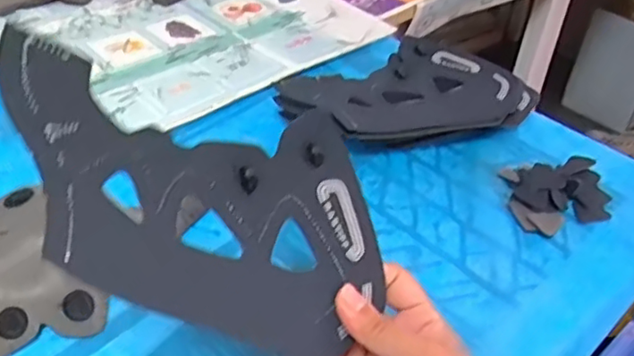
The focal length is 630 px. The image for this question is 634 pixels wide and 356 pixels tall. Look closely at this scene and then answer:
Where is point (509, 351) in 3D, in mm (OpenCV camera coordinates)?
(126, 113, 409)

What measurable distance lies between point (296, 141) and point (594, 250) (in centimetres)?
30.0

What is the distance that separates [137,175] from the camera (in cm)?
27.4

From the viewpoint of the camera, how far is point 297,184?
1.056 ft

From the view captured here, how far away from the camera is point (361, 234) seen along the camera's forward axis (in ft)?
1.11

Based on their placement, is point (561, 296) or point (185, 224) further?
point (561, 296)

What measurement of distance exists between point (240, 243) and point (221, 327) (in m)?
0.04

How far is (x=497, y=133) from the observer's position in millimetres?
597

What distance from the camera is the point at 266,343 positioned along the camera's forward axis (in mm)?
297

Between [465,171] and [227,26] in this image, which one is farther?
[227,26]

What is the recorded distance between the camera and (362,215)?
340 millimetres

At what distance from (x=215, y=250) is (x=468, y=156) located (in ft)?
1.14

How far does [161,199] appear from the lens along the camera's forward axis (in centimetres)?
27.8

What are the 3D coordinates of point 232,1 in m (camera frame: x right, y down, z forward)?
(-0.112, -0.234, 0.834)

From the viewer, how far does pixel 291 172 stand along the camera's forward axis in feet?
1.05

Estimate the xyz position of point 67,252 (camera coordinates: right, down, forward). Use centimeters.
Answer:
(-9.7, 2.9, 24.5)

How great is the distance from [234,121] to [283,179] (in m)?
0.31

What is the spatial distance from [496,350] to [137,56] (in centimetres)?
50.2

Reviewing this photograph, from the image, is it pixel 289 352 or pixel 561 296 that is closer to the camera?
pixel 289 352

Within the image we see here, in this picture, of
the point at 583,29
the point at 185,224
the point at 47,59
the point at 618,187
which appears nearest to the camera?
the point at 47,59

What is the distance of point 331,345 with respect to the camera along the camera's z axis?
0.32 meters

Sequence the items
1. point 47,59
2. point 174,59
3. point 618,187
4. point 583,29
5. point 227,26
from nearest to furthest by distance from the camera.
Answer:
1. point 47,59
2. point 618,187
3. point 174,59
4. point 227,26
5. point 583,29

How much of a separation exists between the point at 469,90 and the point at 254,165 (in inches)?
13.76
